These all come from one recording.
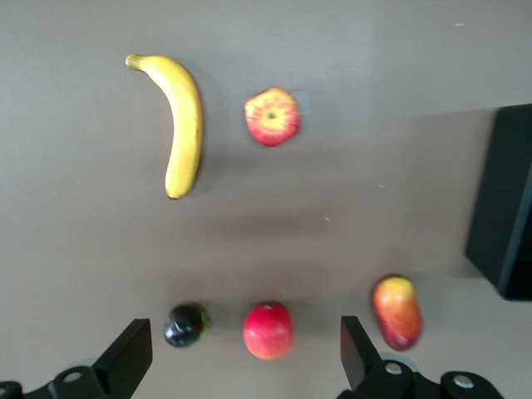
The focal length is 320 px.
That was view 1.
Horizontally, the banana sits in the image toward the left.
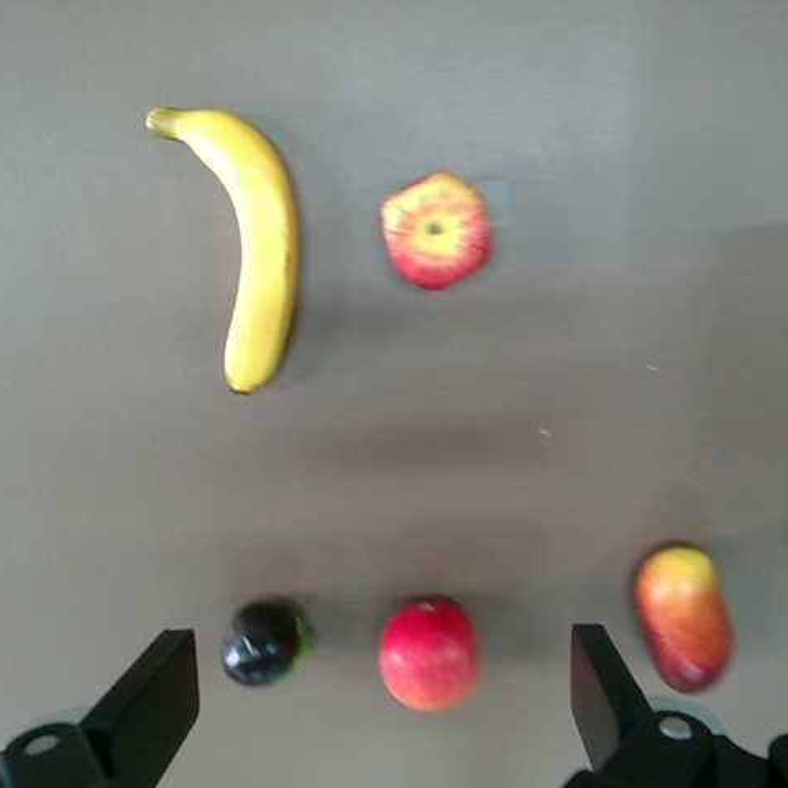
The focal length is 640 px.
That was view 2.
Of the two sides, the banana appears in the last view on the left.
